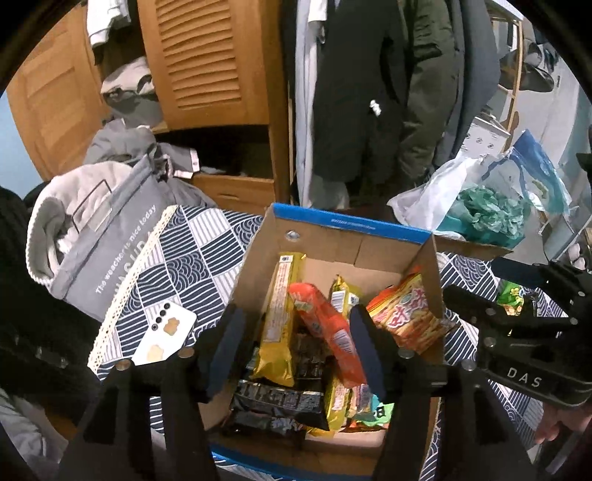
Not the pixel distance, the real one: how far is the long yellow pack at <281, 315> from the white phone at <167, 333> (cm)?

20.7 centimeters

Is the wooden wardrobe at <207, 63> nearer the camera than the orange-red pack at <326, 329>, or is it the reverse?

the orange-red pack

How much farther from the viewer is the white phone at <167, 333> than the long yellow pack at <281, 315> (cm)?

6.1 centimeters

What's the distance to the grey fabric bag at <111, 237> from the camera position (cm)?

32.8 centimeters

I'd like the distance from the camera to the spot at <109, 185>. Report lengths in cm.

33.4 centimeters

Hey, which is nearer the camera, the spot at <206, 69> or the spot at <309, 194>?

the spot at <206, 69>

